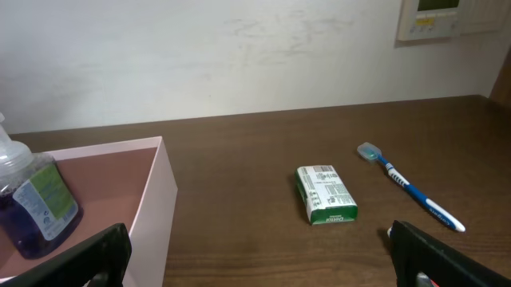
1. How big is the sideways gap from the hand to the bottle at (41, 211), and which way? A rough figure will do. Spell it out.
left by two hundred forty millimetres
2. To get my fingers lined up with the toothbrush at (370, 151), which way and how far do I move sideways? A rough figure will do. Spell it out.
right by one hundred eighty-eight millimetres
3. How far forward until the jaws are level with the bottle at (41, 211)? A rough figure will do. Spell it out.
one hundred fifty-seven millimetres
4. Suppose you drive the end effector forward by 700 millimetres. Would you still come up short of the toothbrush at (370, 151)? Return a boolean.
false
